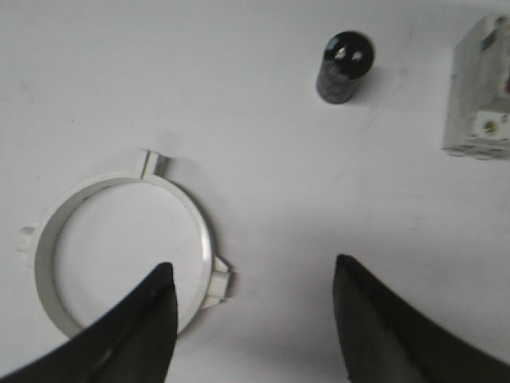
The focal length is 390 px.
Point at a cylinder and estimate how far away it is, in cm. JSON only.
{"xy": [345, 65], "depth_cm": 23.5}
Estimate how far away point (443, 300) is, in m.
0.262
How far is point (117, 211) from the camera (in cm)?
27.6
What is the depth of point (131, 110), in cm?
28.7
